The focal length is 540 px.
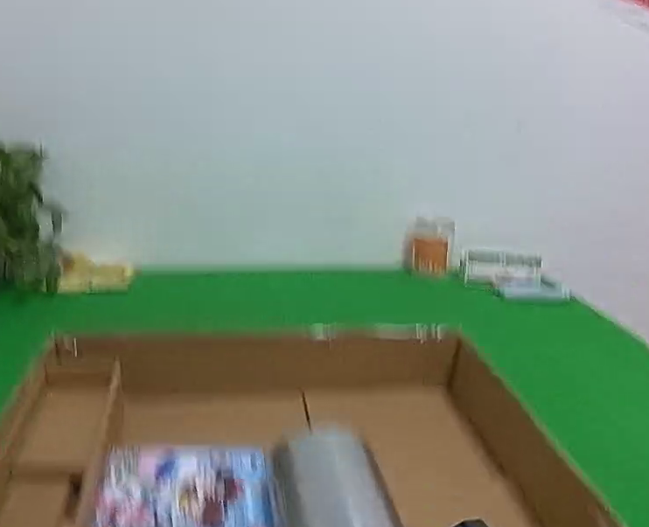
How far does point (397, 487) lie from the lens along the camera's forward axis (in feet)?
1.349

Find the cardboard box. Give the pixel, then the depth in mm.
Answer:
(535, 446), 384 mm

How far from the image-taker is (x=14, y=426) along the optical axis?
353 mm

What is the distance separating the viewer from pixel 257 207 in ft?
3.266

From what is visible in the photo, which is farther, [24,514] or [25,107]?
[25,107]

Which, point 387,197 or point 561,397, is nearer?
point 561,397

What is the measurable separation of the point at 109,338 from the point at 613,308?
116.2cm

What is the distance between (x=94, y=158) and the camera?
2.992ft

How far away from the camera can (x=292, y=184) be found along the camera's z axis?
99.6cm

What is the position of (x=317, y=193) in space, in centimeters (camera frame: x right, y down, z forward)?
(-1.0, -13.1, 100.8)

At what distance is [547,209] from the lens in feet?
3.598

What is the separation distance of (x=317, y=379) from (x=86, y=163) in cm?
63.9

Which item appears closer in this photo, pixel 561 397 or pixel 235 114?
pixel 561 397

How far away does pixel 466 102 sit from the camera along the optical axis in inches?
39.71

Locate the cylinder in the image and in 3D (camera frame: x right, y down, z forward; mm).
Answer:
(344, 523), at (15, 137, 264)

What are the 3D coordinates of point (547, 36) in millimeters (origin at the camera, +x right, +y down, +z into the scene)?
(486, -488, 1001)

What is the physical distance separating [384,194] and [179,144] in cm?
39.0

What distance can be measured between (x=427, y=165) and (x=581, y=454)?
2.171 feet

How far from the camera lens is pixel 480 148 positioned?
1038mm
